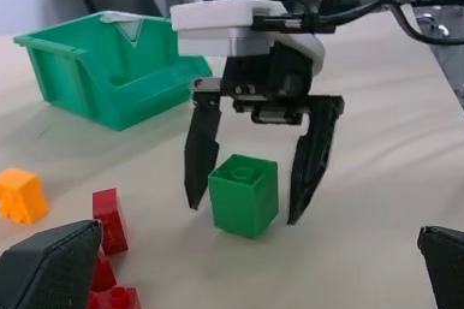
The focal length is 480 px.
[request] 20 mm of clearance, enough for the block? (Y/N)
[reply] N
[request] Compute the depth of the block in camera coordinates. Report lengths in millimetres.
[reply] 285 mm
